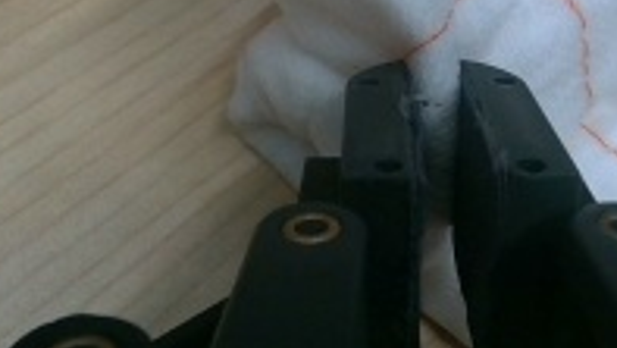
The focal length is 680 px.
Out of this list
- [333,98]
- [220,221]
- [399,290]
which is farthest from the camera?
[220,221]

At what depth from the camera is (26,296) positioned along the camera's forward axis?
0.12 m

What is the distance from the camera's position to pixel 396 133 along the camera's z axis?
0.268ft

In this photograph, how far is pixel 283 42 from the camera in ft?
0.33

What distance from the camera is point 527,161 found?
0.07m

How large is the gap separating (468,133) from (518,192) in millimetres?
17

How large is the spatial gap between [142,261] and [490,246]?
0.210 feet

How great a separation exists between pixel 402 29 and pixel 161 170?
0.177 ft

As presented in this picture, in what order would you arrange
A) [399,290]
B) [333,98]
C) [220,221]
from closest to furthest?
[399,290] → [333,98] → [220,221]

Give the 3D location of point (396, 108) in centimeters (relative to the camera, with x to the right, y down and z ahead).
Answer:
(1.1, -0.9, 8.7)

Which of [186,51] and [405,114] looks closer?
[405,114]

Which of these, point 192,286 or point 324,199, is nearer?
point 324,199

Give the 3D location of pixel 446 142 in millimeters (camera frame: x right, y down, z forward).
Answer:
(20, -4, 96)

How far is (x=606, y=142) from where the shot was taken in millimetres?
109

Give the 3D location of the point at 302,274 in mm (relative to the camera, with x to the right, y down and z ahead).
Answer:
(0, 9, 66)

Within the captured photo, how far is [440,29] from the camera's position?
9.4 cm

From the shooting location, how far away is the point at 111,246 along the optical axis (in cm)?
11.9

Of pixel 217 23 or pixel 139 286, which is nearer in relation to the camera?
pixel 139 286

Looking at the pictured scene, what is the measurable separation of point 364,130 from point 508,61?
32 mm

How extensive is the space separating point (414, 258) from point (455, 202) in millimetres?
17

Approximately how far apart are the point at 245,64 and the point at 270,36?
1.3 centimetres

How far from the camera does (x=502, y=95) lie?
8.7cm

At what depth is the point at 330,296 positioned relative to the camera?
0.06 meters
